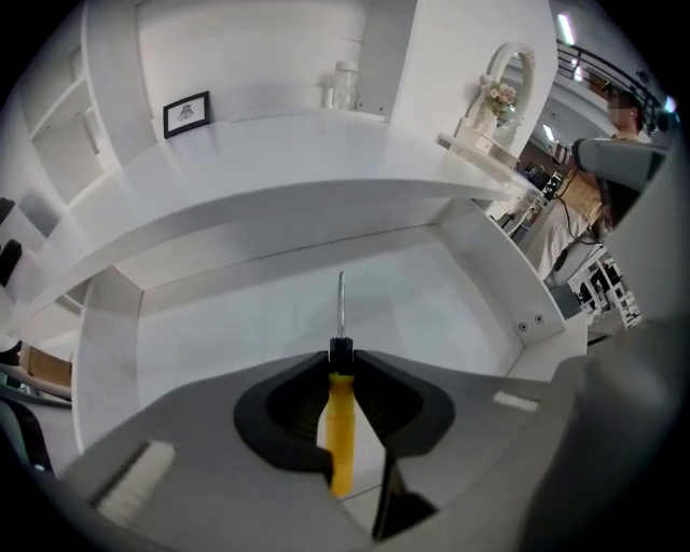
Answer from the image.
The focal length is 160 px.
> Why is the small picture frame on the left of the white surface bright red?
It isn't red; the frame is black.
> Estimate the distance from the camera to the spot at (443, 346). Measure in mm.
I'd estimate 177 millimetres.
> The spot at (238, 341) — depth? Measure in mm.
Its depth is about 158 millimetres.
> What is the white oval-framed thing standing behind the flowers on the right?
It looks like a mirror with a decorative white frame.
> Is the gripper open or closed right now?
The gripper is closed around a yellow-handled tool.
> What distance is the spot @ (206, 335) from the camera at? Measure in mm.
154 millimetres.
